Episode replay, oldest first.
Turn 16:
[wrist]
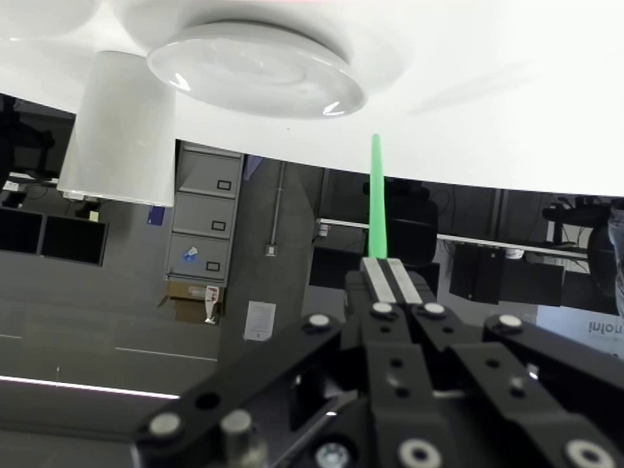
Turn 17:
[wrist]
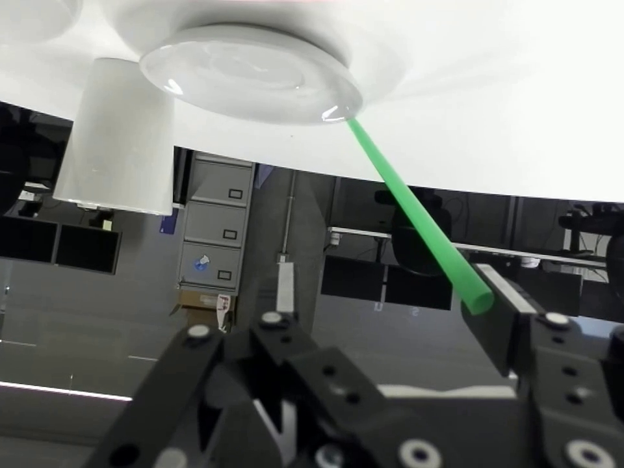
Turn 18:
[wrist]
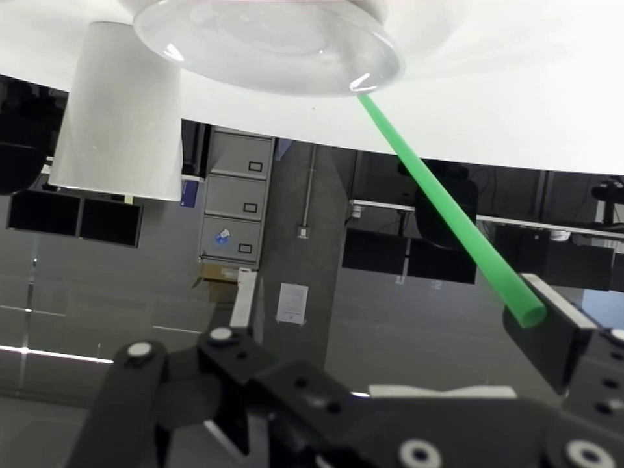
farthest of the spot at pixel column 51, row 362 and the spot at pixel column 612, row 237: The spot at pixel column 51, row 362
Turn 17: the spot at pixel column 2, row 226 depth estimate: 11 feet
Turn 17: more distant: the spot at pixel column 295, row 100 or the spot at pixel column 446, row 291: The spot at pixel column 446, row 291
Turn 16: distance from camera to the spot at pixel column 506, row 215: 13 feet
